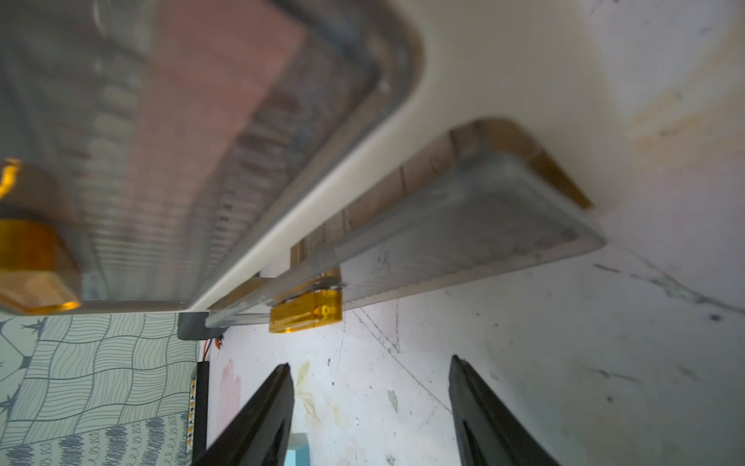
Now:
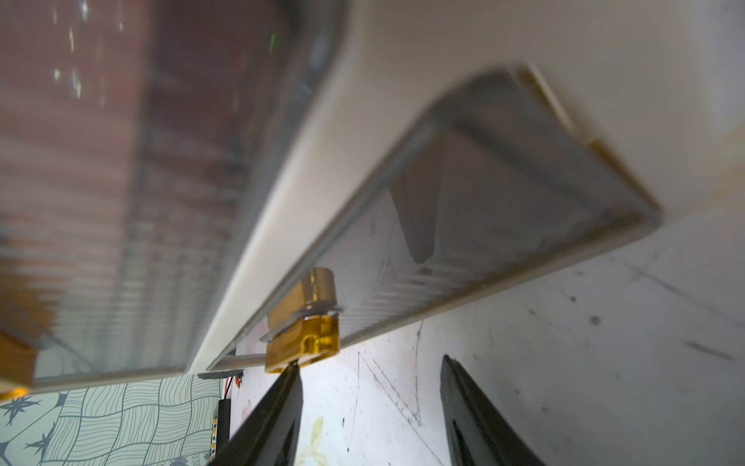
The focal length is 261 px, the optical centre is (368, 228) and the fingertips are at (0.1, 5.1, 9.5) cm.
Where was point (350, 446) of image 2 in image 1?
[335, 380]
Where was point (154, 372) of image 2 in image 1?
[160, 305]
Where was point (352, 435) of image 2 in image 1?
[337, 371]
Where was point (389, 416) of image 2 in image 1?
[372, 349]
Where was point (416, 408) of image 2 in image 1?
[396, 339]
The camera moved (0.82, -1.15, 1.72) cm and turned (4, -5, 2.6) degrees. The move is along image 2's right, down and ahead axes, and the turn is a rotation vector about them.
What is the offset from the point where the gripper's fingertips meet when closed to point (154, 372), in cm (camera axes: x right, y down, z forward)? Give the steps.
Same point in image 1: (160, 305)
Lens distortion: small, but non-square pixels can throw off triangulation
Estimated depth: about 12.4 cm
Right of the camera: about -10.2 cm
Down from the camera: about 6.4 cm
From the fingertips = (right, down, depth) - fingertips = (-10.2, 6.4, 12.4) - (0.1, 5.1, 9.5) = (-10.3, 1.3, 2.9) cm
Between the fingers? no
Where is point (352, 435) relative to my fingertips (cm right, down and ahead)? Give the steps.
Same point in image 1: (337, 371)
Lens distortion: small
Without the rotation = (337, 371) rotated by (-4, 5, -2.6) degrees = (366, 396)
Disparity in y = 396 - 435 = -39 px
Pixels from centre = 396 - 228 = 168 px
Depth = (focal length * move down - pixels from centre * move ahead) / disparity = (261 * (-1.15) - 168 * 1.72) / (-39) = (-300.15 - 288.96) / (-39) = -589.11 / (-39) = 15.1 cm
Right of the camera: about -0.9 cm
Down from the camera: about 11.2 cm
From the fingertips = (right, down, depth) - fingertips = (-0.9, 11.2, 15.1) - (0.1, 5.1, 9.5) = (-1.0, 6.1, 5.6) cm
Between the fingers? no
